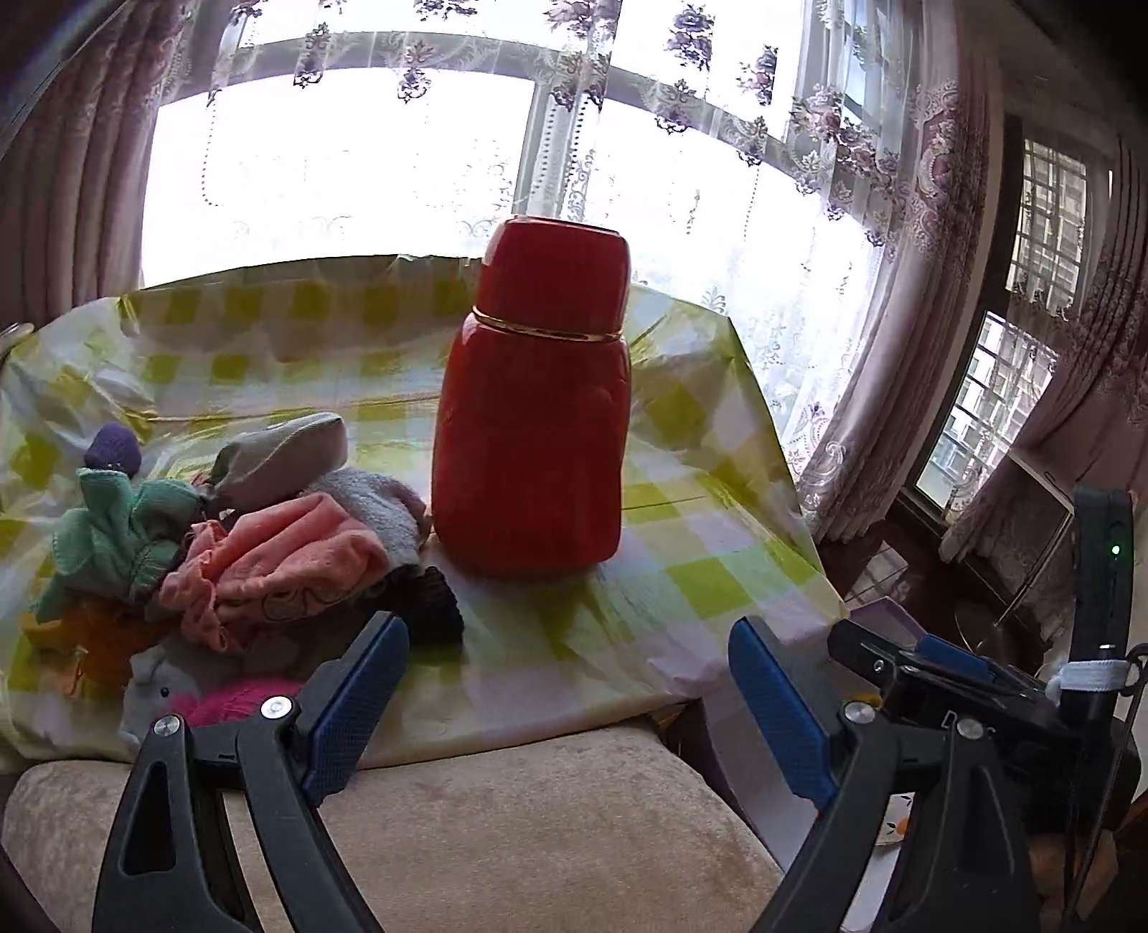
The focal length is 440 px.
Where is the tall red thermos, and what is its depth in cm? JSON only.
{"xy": [534, 408], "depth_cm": 23.5}
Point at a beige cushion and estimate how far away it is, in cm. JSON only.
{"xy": [501, 824], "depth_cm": 14.1}
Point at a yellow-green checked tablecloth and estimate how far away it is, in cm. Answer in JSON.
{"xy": [718, 573], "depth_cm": 34.5}
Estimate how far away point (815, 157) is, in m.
0.691
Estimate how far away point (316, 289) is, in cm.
51.7
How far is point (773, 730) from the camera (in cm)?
7.5
